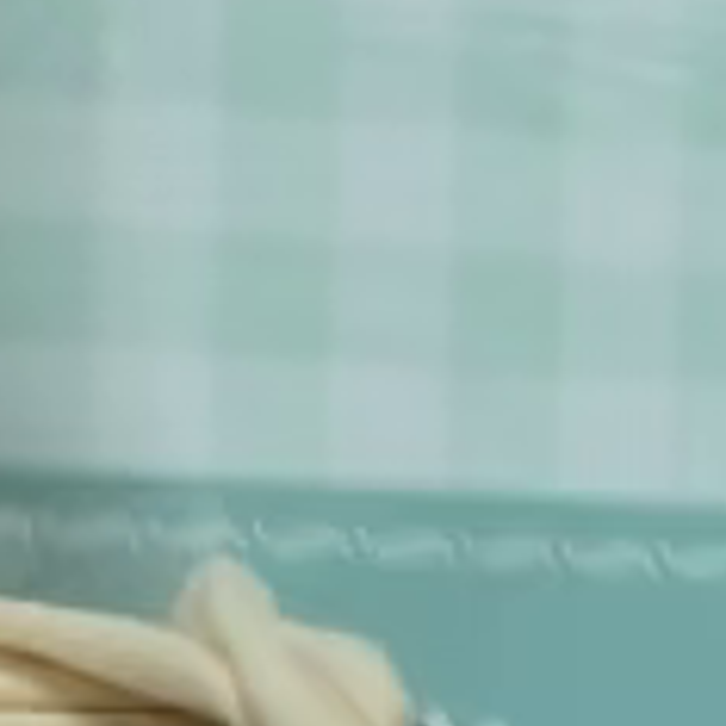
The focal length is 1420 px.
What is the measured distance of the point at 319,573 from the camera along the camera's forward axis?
0.48m

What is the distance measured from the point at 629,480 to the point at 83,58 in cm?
24.0

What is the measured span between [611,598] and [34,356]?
0.718ft

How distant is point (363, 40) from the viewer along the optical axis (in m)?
0.50

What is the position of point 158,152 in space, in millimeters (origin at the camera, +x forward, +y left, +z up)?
(489, 70, 72)

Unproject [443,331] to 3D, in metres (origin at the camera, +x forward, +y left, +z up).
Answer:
(0.498, -0.028, 0.011)

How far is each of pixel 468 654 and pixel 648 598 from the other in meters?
0.07

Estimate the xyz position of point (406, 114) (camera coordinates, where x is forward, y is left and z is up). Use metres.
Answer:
(0.504, -0.015, 0.086)

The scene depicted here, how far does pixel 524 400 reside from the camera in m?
0.50

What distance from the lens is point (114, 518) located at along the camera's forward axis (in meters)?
0.47

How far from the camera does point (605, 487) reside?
507mm

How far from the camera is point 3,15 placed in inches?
19.21

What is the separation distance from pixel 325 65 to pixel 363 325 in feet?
0.30

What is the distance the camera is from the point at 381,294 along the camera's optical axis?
495 mm

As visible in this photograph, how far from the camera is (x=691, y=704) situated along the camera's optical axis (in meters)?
0.51

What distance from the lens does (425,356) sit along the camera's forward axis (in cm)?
49.6

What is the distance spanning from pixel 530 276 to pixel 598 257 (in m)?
0.03

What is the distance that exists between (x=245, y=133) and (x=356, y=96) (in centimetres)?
4.1
